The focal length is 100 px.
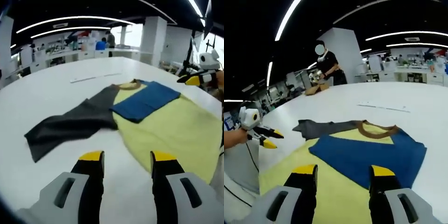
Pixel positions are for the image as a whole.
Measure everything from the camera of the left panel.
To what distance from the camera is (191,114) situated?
0.25m

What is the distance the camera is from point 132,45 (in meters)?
4.29

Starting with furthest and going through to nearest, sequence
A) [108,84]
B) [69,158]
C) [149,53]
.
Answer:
[149,53] → [108,84] → [69,158]

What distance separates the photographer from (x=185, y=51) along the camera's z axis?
274.9cm

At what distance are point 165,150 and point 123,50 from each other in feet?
9.52

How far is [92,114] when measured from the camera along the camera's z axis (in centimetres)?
25.5

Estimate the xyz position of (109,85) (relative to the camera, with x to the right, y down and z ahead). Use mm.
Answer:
(-10, -111, 402)

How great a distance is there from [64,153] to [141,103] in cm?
25.2

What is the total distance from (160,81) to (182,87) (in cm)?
13.9

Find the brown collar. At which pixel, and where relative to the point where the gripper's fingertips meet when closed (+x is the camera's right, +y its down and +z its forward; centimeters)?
(129, 85), offset (5.6, -15.9, 26.8)

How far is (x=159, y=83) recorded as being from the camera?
0.41 metres

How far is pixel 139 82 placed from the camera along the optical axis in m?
0.42

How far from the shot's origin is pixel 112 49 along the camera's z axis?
2.42 m

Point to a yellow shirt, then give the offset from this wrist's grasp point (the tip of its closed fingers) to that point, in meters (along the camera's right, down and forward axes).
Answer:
[174,130], offset (0.136, 0.001, 0.083)

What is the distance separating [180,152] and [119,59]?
1.01 meters

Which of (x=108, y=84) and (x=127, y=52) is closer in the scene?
(x=108, y=84)

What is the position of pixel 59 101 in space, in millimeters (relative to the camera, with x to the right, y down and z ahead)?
(-181, -32, 303)

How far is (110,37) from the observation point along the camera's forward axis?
3352 mm

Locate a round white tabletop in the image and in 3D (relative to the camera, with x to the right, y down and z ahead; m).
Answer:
[43, 93], at (-0.307, -0.077, 0.356)

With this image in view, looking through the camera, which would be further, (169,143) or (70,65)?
(70,65)
